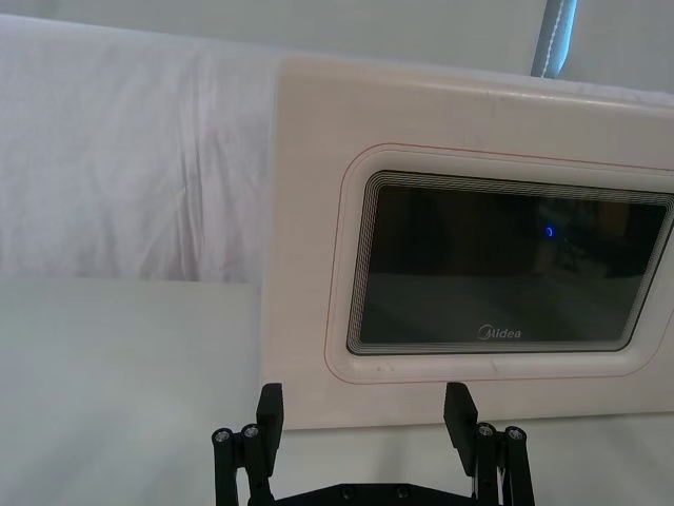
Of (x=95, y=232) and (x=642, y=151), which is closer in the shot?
(x=642, y=151)

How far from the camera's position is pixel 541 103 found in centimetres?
23.7

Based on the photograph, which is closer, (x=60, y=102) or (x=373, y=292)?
(x=373, y=292)

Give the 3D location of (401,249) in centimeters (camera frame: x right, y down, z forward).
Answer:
(3.9, -0.3, 26.4)

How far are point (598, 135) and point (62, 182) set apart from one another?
60.8 centimetres

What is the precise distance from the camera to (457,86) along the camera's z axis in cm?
22.7

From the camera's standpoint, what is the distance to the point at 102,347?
0.400 m

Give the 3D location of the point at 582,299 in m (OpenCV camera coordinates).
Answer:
(0.180, 0.034, 0.308)

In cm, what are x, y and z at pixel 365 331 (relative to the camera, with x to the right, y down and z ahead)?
(1.8, 5.2, 28.1)

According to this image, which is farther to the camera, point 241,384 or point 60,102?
point 60,102

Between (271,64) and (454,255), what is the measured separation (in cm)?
40.9

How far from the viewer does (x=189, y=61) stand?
535 mm

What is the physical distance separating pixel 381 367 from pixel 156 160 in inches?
17.30

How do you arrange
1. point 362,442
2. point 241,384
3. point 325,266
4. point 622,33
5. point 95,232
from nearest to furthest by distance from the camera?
point 325,266 < point 362,442 < point 241,384 < point 95,232 < point 622,33

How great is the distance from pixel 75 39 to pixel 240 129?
22.3 cm

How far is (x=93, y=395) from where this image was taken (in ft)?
1.102

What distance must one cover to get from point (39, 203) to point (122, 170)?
120mm

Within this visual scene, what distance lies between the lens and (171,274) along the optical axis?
23.91 inches

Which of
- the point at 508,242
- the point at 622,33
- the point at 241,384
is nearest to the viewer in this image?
the point at 508,242

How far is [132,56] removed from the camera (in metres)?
0.525

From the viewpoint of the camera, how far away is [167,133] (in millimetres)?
554

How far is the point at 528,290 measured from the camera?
0.295 m

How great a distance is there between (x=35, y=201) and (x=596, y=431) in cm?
68.9
